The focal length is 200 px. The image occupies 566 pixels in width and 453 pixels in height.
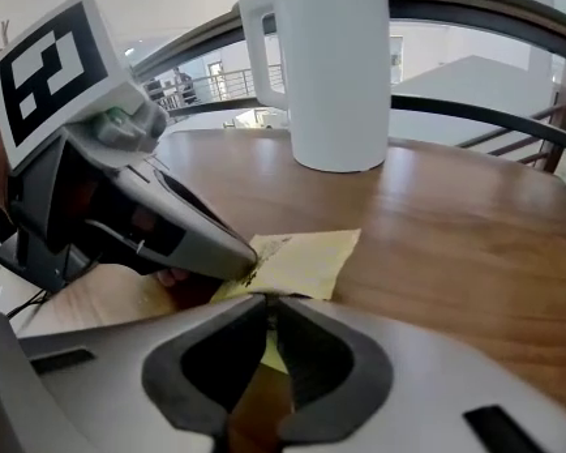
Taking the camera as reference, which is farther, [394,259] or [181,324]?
[394,259]

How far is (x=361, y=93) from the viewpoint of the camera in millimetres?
174

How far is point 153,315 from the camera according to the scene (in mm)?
132

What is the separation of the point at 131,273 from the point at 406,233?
0.26 metres

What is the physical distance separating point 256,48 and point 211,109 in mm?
413

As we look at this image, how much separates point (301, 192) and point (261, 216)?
0.183 ft

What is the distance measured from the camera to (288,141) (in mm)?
339

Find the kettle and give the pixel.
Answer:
[339,68]

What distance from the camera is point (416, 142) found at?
11.12 inches

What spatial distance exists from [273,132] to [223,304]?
378 millimetres

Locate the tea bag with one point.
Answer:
(307, 261)

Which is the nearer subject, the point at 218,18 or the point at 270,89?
the point at 270,89

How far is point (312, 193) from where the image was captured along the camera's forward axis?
0.714 feet

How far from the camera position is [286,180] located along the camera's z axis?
24.3 cm

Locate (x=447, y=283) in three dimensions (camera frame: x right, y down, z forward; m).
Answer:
(0.121, 0.046, 0.121)

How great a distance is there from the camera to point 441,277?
0.13m

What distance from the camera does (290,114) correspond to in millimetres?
236

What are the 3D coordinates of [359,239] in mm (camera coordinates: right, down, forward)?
(65, 12, 164)

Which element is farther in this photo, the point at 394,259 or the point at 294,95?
the point at 294,95
